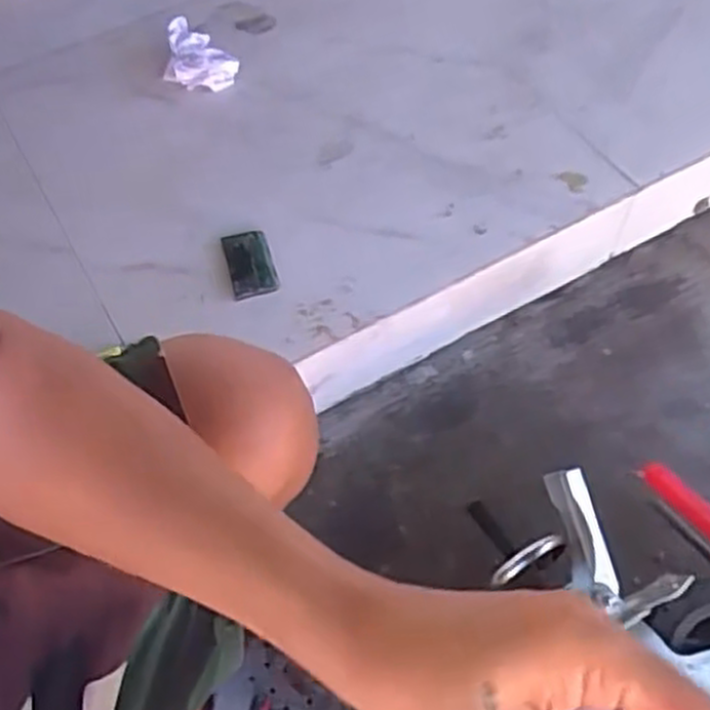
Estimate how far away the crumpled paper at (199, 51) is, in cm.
108.9
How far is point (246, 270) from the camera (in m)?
0.918
